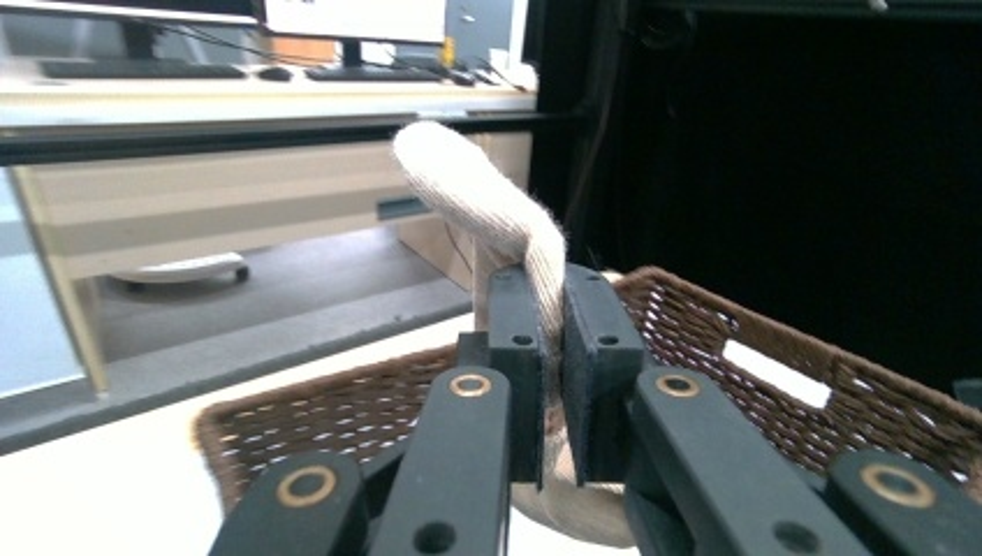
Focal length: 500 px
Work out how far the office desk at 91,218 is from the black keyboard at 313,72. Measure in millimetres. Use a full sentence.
The actual distance between the office desk at 91,218 and the black keyboard at 313,72 is close to 718 mm.
